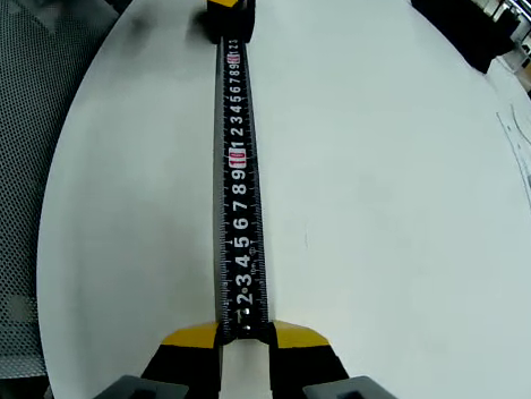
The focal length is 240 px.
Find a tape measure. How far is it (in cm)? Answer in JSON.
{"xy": [242, 306], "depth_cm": 11.6}
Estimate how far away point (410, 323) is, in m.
0.120
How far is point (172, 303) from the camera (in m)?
0.128
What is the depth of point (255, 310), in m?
0.116
